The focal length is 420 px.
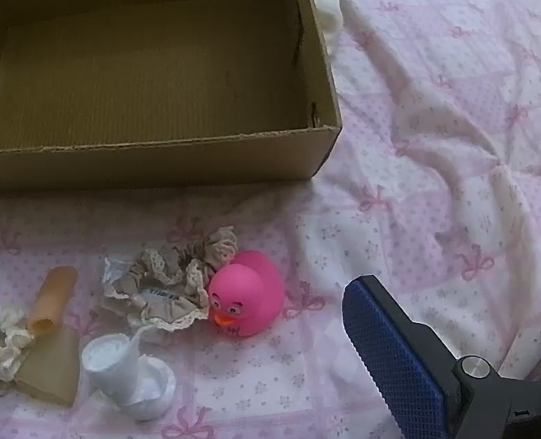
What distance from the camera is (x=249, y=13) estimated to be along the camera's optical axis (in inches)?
13.14

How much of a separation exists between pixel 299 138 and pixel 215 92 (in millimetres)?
127

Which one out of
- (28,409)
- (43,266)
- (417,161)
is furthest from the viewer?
(417,161)

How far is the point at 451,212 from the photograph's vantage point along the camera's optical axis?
0.276 metres

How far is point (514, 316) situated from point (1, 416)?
1.004 ft

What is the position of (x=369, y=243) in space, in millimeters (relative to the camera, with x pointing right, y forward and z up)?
(63, 260, -16)

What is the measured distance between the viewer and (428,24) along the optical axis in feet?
1.320

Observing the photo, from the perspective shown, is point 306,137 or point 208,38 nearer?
point 306,137

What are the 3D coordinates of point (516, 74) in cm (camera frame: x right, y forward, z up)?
(26.0, 35.4, 13.1)

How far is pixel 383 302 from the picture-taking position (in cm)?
10.1

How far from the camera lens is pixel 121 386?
0.161m

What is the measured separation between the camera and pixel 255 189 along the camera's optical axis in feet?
0.954

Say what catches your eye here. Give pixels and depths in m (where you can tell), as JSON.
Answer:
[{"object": "beige lace scrunchie", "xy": [170, 285]}, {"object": "cream scrunchie", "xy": [4, 351], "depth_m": 0.199}, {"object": "white sock", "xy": [129, 374], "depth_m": 0.162}, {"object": "tan tube", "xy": [52, 296], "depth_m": 0.220}, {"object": "pink quilt", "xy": [481, 71], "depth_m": 0.362}, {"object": "pink rubber duck", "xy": [247, 294], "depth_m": 0.209}]

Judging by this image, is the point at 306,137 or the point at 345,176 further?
the point at 345,176

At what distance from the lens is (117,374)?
0.511 ft

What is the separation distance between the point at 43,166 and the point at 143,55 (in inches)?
5.81

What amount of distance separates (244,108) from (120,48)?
0.124 m

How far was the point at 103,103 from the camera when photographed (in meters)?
0.309
